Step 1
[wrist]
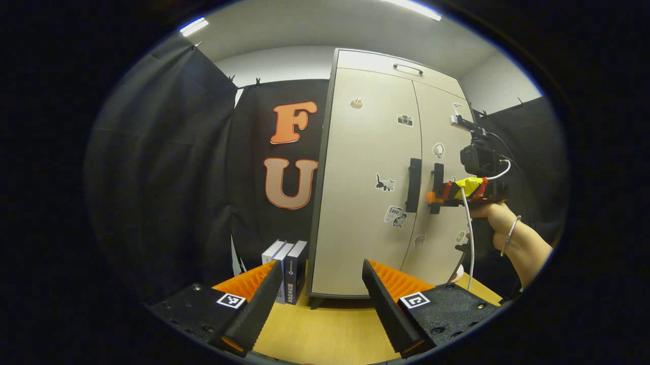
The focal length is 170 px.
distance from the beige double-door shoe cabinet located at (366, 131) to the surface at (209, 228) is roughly 94.1cm
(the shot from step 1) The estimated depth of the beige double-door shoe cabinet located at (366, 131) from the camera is 38.7cm.
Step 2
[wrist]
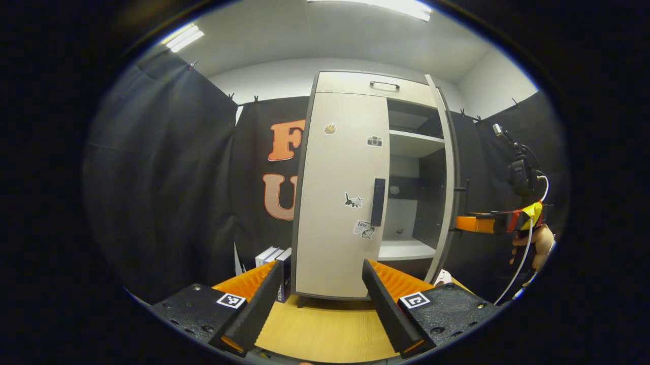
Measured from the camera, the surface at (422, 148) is 55.1cm away.
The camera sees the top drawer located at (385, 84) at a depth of 47.9cm.
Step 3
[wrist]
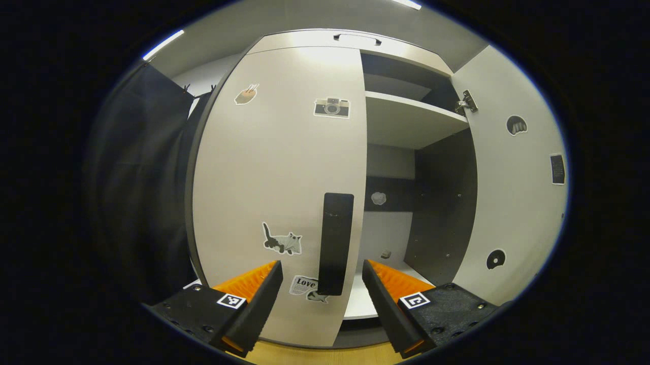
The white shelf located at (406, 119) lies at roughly 28.2cm from the camera.
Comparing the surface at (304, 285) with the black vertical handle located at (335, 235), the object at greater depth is the surface at (304, 285).
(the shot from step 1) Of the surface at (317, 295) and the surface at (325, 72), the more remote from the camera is the surface at (325, 72).
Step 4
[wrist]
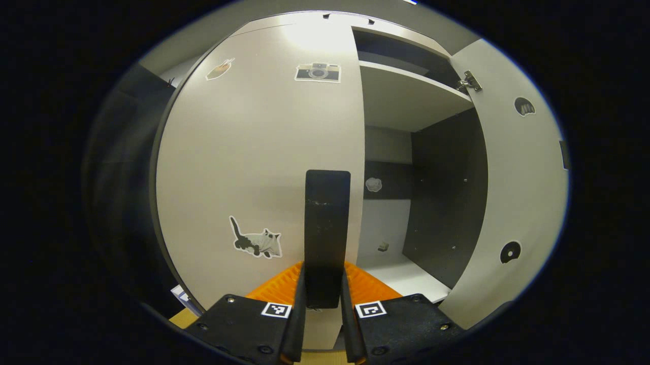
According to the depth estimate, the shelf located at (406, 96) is 23.6cm from the camera.
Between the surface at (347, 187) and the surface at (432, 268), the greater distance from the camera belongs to the surface at (432, 268).
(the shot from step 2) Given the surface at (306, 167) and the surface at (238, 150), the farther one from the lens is the surface at (238, 150).
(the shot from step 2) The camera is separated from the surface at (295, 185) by 95.3cm.
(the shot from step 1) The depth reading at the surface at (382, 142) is 38.5cm.
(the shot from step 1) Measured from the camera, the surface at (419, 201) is 38.0cm away.
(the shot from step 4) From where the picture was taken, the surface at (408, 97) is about 23.4cm away.
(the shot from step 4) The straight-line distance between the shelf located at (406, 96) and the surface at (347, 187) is 26.8cm.
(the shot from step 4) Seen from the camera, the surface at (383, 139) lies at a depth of 44.9cm.
